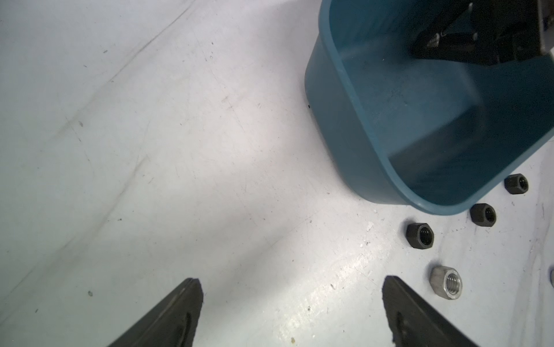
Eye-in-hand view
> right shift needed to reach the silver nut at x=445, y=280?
yes
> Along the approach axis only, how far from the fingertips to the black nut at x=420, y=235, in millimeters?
~80 mm
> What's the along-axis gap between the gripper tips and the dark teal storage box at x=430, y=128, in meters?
~0.149 m
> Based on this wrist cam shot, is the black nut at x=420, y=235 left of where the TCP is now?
no
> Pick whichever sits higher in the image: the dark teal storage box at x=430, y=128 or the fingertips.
the dark teal storage box at x=430, y=128
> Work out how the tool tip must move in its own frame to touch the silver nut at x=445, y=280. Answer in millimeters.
right by 148 mm, then down by 73 mm, then forward by 55 mm
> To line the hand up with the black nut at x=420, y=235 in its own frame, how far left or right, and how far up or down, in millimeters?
right by 132 mm, then down by 47 mm
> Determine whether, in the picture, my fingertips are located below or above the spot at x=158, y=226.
below
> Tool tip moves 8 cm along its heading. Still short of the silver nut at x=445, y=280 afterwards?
no
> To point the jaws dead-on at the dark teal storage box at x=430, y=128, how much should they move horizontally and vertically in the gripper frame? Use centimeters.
right by 16.1 cm, then up by 3.3 cm
